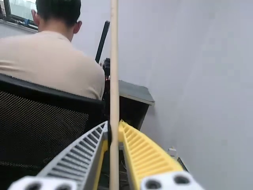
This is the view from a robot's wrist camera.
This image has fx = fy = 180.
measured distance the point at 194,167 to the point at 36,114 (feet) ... 4.0
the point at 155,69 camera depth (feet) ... 5.9
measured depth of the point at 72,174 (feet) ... 0.3
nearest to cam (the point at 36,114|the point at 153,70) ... point at 36,114
